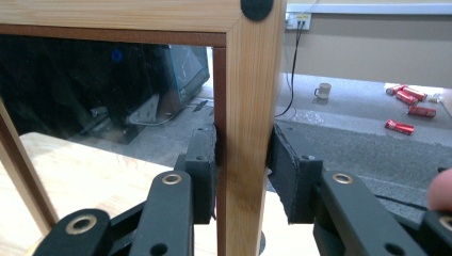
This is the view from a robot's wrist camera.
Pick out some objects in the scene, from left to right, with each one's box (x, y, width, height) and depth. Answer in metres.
black power cord: [275, 21, 30, 96], 1.232 m
white power outlet: [286, 13, 25, 17], 1.231 m
white mug: [314, 83, 18, 16], 1.751 m
red soda can: [385, 119, 29, 16], 1.413 m
red soda can: [386, 84, 21, 12], 1.761 m
red soda can: [396, 91, 22, 15], 1.672 m
red soda can: [403, 87, 24, 14], 1.678 m
red soda can: [407, 106, 29, 11], 1.568 m

